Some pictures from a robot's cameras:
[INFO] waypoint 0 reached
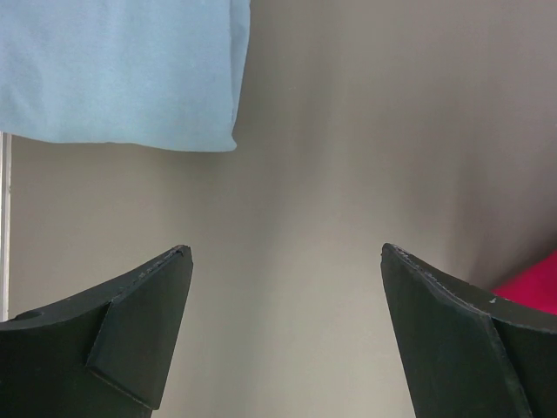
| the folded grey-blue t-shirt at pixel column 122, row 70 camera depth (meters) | 0.23 |
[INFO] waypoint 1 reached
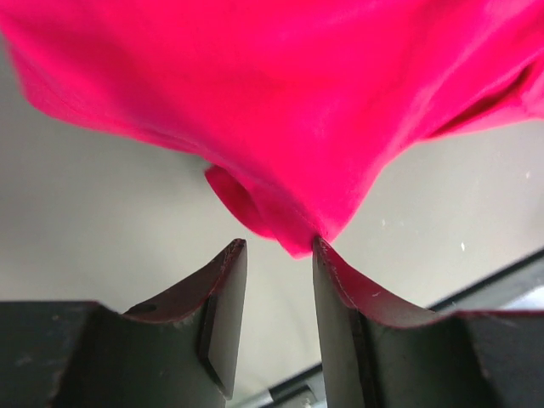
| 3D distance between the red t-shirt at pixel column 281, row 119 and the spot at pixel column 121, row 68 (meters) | 0.06 |
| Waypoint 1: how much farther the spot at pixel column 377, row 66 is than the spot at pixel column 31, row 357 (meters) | 0.11 |
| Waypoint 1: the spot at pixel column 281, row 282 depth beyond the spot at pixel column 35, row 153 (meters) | 0.13 |
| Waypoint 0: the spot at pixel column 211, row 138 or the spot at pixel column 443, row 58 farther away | spot at pixel column 443, row 58 |
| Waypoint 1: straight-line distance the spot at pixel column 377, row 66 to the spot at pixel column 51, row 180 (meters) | 0.15 |
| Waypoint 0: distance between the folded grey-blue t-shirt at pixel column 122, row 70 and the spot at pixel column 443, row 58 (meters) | 0.27 |
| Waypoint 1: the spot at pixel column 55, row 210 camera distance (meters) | 0.14 |
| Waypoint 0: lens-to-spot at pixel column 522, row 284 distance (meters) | 0.32 |
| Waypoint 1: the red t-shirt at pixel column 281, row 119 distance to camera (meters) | 0.14 |
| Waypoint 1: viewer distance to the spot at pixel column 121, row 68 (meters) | 0.11 |
